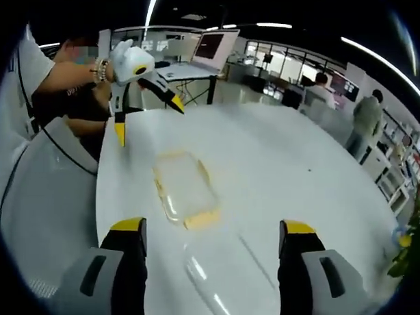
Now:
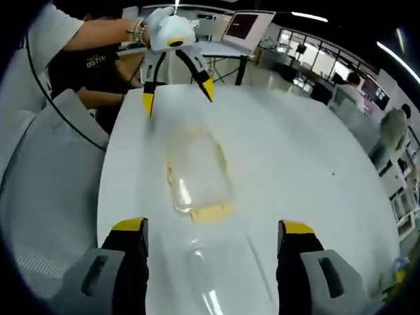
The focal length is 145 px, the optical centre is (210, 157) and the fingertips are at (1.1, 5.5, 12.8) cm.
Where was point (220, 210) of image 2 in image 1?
[210, 216]
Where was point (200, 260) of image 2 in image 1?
[198, 262]
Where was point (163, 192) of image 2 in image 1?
[155, 206]
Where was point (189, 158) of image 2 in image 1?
[173, 176]
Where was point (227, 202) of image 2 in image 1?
[215, 209]
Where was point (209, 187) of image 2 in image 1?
[196, 197]
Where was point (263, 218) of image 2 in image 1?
[251, 218]
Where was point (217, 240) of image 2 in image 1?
[210, 242]
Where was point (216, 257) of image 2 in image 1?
[213, 258]
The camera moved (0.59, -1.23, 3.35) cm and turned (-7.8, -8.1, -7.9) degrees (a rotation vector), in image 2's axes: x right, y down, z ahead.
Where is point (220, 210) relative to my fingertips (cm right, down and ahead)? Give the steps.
Match in image 1: (210, 216)
Lens distortion: too large to triangulate
Depth by eye ≈ 22.7 cm
Right of the camera ≈ 1.7 cm
Down from the camera ≈ 8.6 cm
Offset = (right, down, depth) − fingertips = (1.7, 8.6, 22.7) − (1.1, 5.5, 12.8) = (0.6, 3.1, 9.9) cm
If I closed now, would that point be between the fingertips? no
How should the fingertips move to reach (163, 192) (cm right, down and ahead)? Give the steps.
Match in image 1: (155, 206)
Lens distortion: too large to triangulate
Depth by eye ≈ 23.3 cm
Right of the camera ≈ -8.0 cm
Down from the camera ≈ 5.8 cm
Offset = (right, down, depth) − fingertips = (-8.0, 5.8, 23.3) − (1.1, 5.5, 12.8) = (-9.1, 0.3, 10.5) cm
If I closed now, would that point be between the fingertips? no
